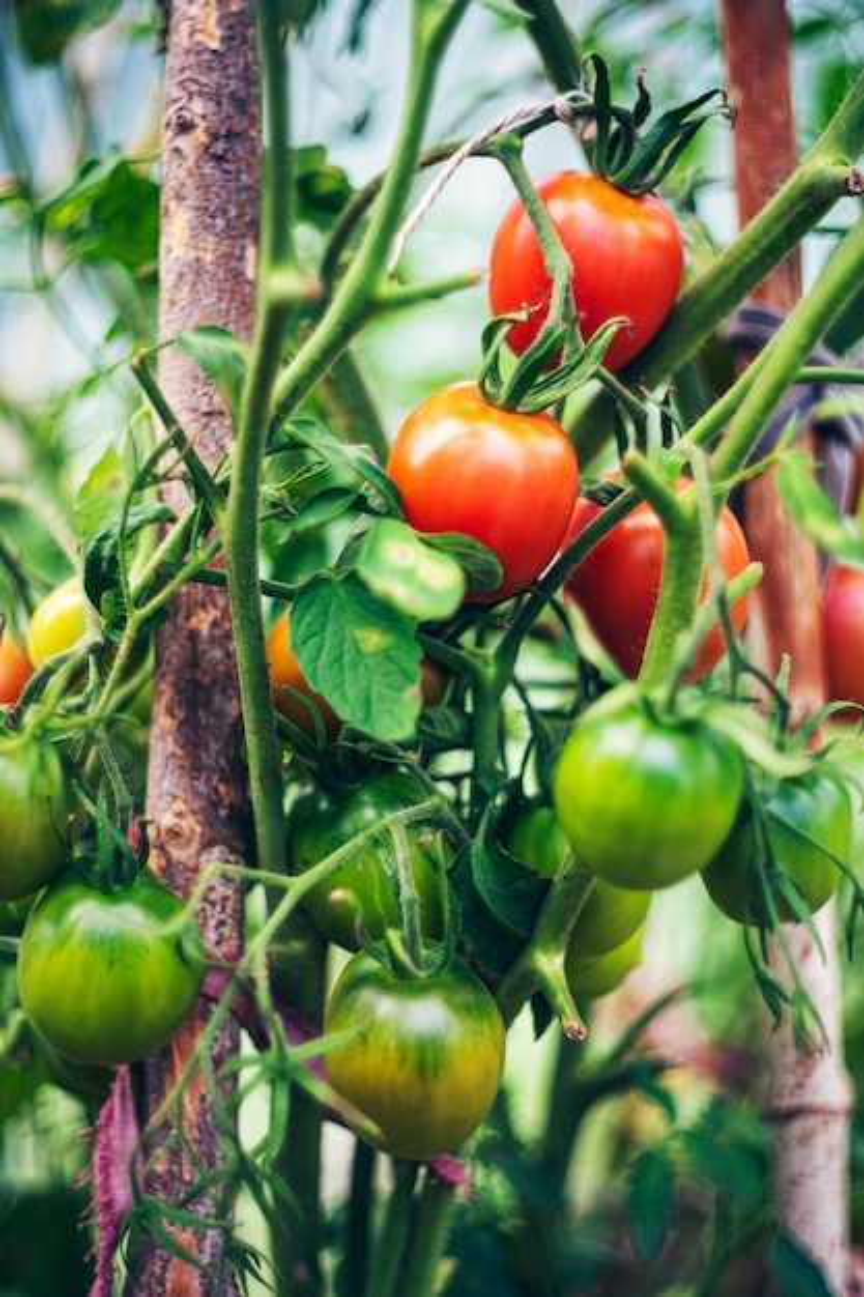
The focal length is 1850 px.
| nearer item, the green leaf seen at [359, 655] vs the tomato calyx seen at [626, 137] | The green leaf |
| 3D distance between the tomato calyx seen at [626, 137] and the green tomato seen at [415, 1053] | 33.7 cm |
| viewer distance to the green tomato seen at [415, 1053] | 55.7 cm |
| point [127, 1094] depth | 63.8 cm |
| the ripe red tomato seen at [487, 479] depth (from camera) | 58.7 cm |
| depth to point [98, 966] | 55.6 cm |
